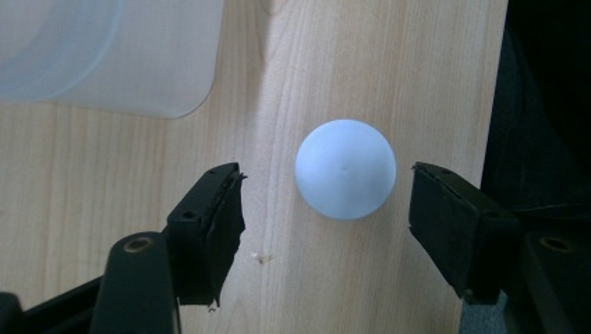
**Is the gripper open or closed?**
It is open.

**How much distance separates the camera from the white ball @ (344, 169)?**
Approx. 121 millimetres.

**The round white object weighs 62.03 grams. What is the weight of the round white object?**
62.03 grams

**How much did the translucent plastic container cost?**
The photo can't tell me that.

**Less than 340 millimetres between the lens and the surface at (229, 85)? Reply YES or NO.**
YES.

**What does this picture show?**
A smooth, round, white object sits on a light wooden surface between two black gripper fingers, with part of a translucent plastic container at the top left.

